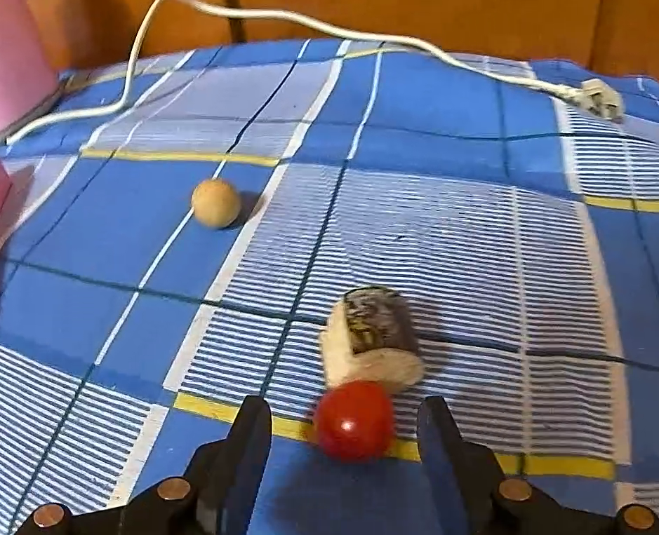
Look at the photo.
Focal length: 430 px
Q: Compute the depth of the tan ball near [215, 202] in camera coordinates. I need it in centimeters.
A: Roughly 20.7 cm.
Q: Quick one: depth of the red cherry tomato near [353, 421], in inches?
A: 4.7 in, roughly.
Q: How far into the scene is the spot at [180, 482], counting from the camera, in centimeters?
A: Approximately 7.5 cm.
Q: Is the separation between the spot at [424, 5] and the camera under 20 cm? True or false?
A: False.
